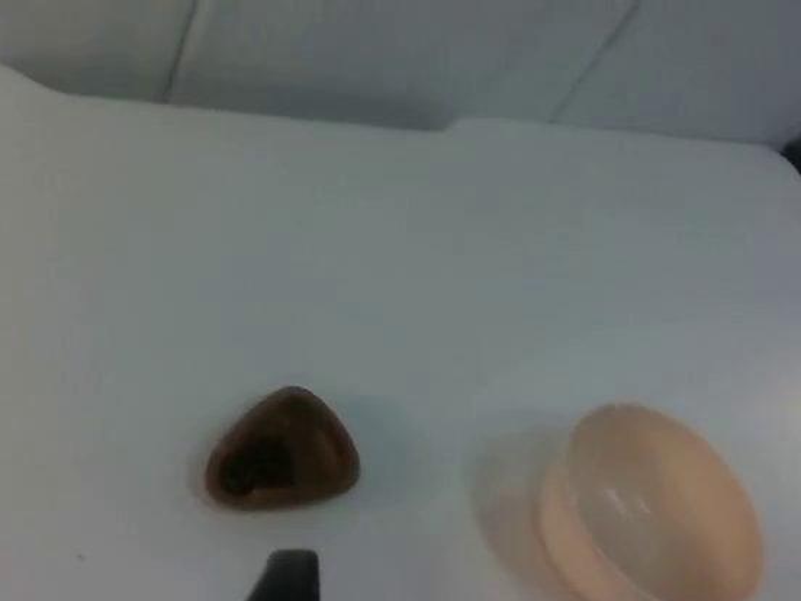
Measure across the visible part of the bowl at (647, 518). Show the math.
True size ≈ 13.2 cm
Edges: (539, 513), (755, 513)
Size in pixels = 755 − 539 = 216 px
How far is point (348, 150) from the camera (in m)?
0.744
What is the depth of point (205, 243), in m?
0.614
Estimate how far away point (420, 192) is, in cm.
74.7
